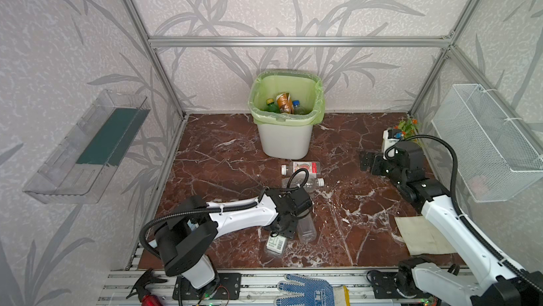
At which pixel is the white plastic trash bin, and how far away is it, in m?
(279, 142), 0.982 m
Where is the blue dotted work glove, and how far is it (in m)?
(330, 302), 0.718 m
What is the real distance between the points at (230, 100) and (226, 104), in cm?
4.2
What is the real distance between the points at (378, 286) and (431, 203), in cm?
37.9
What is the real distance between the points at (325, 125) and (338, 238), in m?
0.532
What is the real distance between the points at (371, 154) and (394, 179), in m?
0.106
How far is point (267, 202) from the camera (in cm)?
58.8
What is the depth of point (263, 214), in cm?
56.3
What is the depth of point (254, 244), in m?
0.837
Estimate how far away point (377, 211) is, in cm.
92.6
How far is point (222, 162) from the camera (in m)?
1.052
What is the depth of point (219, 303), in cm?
72.3
